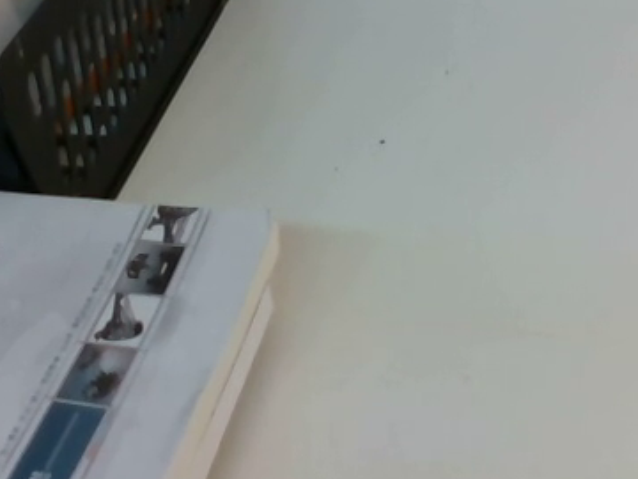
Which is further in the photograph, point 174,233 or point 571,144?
point 571,144

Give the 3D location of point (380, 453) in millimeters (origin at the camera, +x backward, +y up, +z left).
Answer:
(-394, -79, -23)

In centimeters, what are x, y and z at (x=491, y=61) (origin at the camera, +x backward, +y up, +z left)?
(-55.9, 9.1, -8.9)

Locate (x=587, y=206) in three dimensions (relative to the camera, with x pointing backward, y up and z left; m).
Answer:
(-0.472, 0.014, -0.117)

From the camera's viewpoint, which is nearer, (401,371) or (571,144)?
(401,371)

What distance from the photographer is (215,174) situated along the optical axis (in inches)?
20.71

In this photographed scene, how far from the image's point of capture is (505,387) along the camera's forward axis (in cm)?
40.8

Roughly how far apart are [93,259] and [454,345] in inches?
5.77

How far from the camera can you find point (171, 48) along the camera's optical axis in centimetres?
58.1

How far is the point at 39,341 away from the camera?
39.6 centimetres

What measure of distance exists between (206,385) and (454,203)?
6.59 inches

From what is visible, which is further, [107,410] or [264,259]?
[264,259]

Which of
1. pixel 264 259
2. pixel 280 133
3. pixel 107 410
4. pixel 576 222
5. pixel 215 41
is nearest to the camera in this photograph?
pixel 107 410

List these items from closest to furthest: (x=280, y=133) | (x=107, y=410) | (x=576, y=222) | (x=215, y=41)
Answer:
(x=107, y=410), (x=576, y=222), (x=280, y=133), (x=215, y=41)

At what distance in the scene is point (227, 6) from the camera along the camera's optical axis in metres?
0.637

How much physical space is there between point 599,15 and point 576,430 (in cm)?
26.9

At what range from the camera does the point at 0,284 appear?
1.377ft

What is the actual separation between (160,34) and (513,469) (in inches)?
12.04

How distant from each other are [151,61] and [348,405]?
235mm

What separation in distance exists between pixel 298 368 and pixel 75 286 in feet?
0.305

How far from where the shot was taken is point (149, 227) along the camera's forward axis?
42.9cm

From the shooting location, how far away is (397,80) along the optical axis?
0.560 metres

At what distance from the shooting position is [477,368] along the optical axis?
0.416 metres
